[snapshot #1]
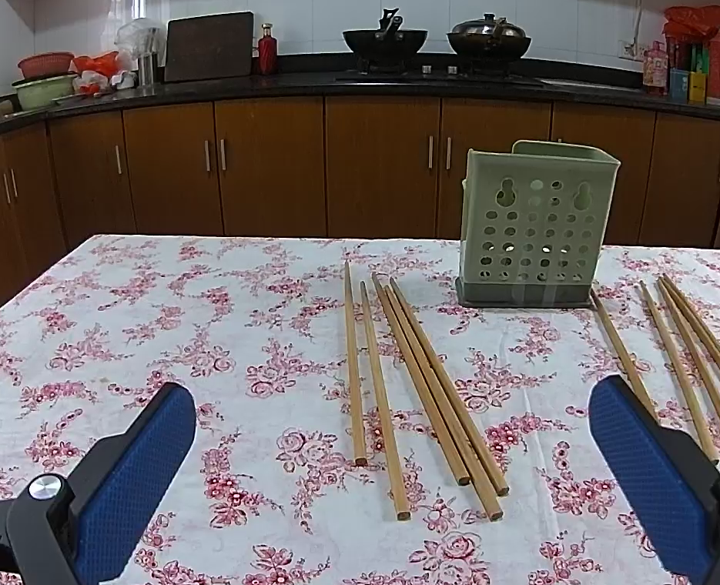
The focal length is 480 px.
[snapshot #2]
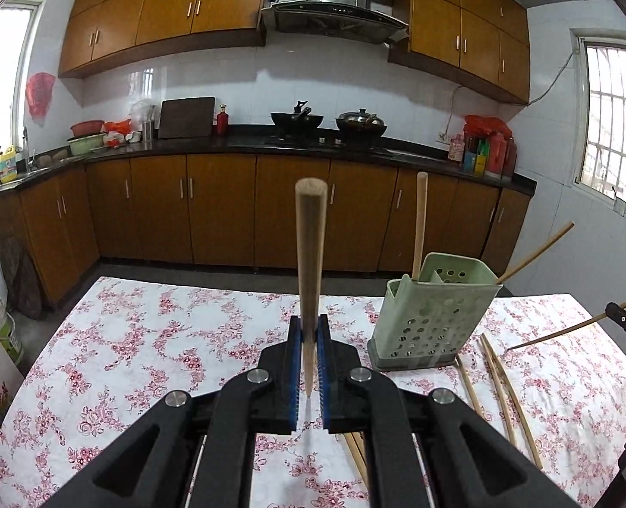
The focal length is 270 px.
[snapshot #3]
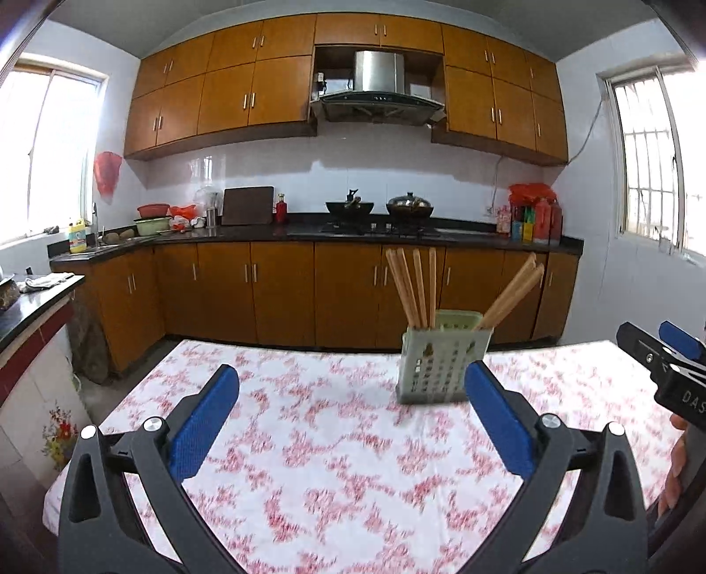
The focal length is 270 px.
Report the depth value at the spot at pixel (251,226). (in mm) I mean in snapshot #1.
Roughly 1675 millimetres
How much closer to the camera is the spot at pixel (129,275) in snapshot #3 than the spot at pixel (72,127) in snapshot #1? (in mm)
268 millimetres
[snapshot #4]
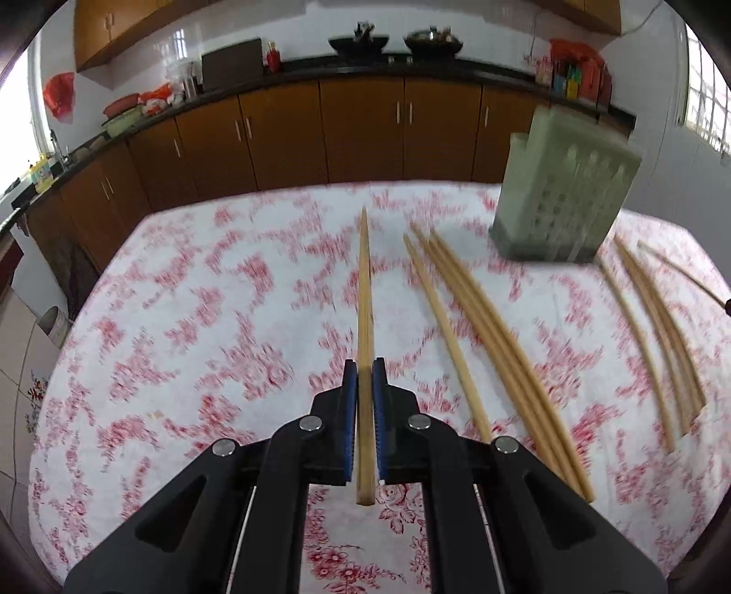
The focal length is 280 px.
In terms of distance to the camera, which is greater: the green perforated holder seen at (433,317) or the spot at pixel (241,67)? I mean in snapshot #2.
The spot at pixel (241,67)
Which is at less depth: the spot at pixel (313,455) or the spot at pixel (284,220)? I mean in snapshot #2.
The spot at pixel (313,455)
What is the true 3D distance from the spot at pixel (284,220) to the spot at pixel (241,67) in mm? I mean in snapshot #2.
Roughly 1179 millimetres
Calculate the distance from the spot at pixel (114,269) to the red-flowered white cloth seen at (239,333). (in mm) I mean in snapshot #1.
Roughly 218 millimetres
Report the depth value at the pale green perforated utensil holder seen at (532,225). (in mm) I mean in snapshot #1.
Roughly 388 millimetres
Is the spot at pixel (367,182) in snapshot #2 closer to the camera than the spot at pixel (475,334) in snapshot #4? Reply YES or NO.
NO
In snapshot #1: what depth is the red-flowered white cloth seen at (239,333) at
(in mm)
Roughly 394 millimetres
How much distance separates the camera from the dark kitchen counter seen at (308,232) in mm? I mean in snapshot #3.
Roughly 1597 millimetres
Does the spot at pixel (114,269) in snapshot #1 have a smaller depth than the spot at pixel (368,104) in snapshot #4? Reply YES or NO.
YES
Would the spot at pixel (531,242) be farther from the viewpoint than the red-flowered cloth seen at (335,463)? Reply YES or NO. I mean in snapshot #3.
YES
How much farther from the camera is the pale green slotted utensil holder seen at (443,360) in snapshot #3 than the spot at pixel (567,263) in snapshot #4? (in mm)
147 millimetres
